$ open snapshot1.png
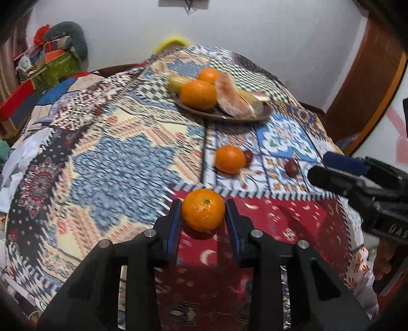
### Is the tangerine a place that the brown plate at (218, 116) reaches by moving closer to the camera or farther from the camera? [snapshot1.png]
closer

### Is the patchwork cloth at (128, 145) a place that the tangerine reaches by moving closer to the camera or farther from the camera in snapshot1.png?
farther

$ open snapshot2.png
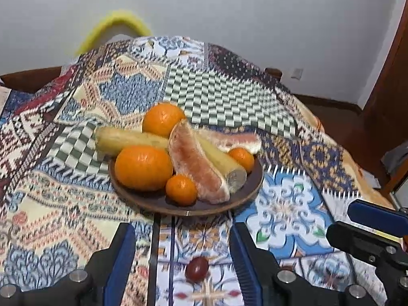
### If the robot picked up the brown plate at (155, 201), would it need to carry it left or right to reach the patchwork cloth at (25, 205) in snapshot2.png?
left

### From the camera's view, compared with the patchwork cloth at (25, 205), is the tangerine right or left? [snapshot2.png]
right

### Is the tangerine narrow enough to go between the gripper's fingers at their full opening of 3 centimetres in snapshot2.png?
No.

